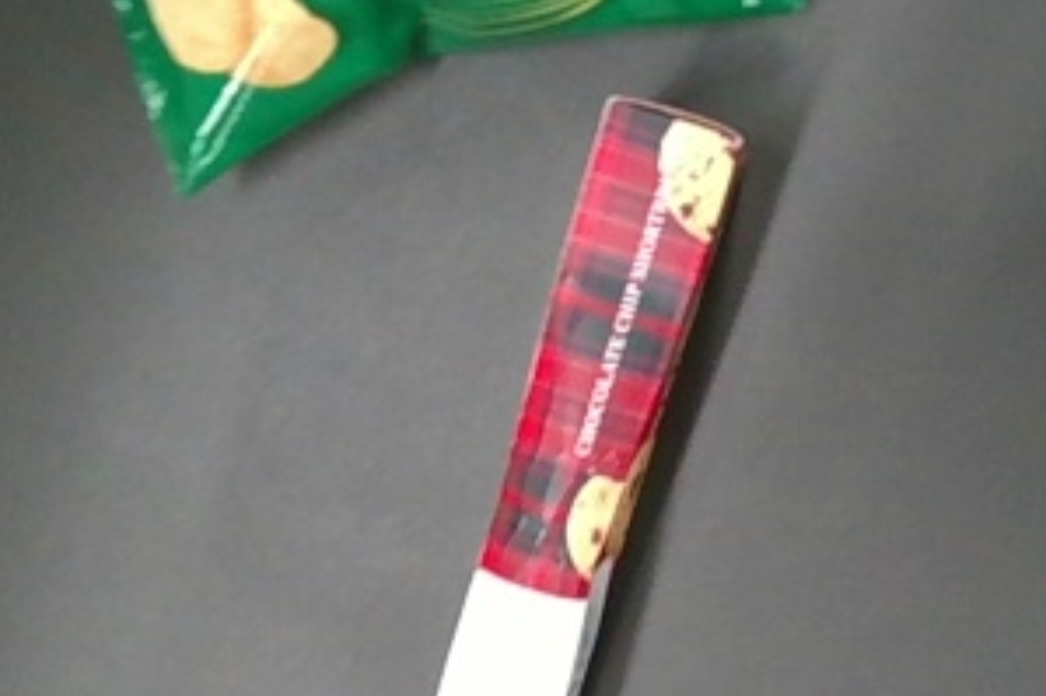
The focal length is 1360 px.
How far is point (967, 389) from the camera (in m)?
0.478
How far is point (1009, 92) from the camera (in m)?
0.454
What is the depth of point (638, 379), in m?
0.396
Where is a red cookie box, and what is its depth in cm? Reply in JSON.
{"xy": [578, 477], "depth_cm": 40.1}
